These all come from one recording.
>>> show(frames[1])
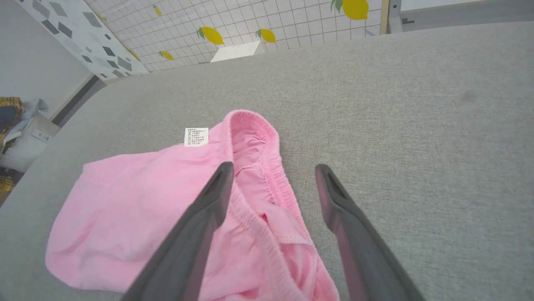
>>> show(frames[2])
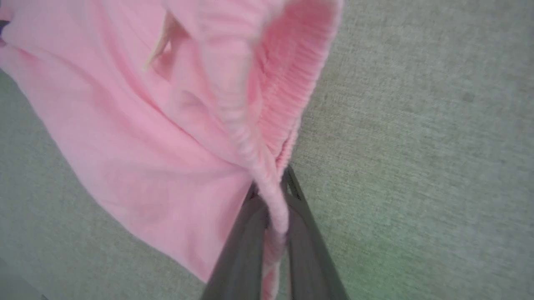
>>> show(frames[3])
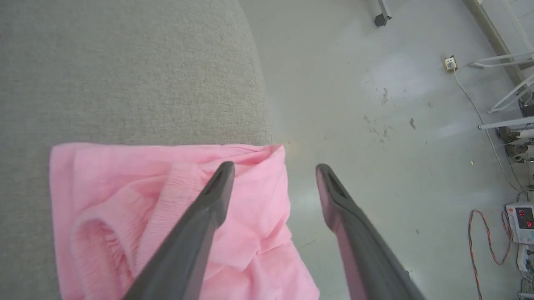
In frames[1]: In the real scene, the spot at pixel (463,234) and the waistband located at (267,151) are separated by 16.4 centimetres, point to point.
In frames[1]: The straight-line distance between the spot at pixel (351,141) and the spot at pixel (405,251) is 9.8 centimetres.
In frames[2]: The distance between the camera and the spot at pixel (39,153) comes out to 14.6 centimetres.
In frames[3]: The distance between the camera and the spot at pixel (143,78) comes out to 17.7 centimetres.
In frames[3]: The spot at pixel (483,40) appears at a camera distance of 150.2 centimetres.
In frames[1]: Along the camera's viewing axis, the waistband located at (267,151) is 21.1 centimetres out.
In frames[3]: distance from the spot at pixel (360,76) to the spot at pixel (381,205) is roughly 48.0 centimetres
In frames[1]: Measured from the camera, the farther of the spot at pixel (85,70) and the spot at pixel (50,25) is the spot at pixel (85,70).
